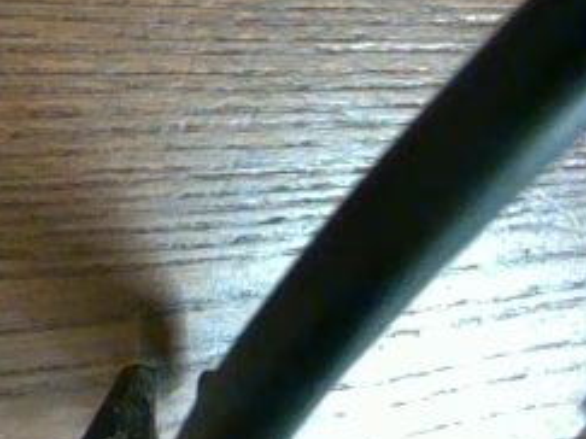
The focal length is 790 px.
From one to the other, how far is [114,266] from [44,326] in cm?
1.1

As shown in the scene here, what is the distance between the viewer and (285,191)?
0.097 metres

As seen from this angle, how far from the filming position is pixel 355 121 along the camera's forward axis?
0.096 metres

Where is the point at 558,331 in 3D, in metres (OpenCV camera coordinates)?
(0.040, 0.017, 0.128)

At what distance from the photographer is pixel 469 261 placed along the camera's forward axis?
0.373 ft

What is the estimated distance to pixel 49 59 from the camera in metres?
0.078

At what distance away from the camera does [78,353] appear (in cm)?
9.6

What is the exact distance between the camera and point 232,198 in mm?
94

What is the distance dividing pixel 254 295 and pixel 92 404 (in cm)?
2.5

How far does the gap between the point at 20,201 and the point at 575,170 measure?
0.245 ft

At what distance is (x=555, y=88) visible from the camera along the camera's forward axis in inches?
2.08

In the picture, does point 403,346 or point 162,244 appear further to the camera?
point 403,346

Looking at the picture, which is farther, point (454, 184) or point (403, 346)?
point (403, 346)

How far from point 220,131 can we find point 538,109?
0.044m

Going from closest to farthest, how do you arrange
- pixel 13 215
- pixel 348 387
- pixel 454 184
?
1. pixel 454 184
2. pixel 13 215
3. pixel 348 387

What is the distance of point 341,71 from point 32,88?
3.6cm

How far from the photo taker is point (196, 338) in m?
0.102

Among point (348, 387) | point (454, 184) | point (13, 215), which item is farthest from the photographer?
point (348, 387)

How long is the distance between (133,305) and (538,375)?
6.8 centimetres

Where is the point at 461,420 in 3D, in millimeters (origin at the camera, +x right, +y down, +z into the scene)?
(25, 31, 129)

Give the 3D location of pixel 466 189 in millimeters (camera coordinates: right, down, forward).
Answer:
(12, -2, 55)

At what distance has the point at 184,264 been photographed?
0.096 m

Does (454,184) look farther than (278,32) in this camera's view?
No
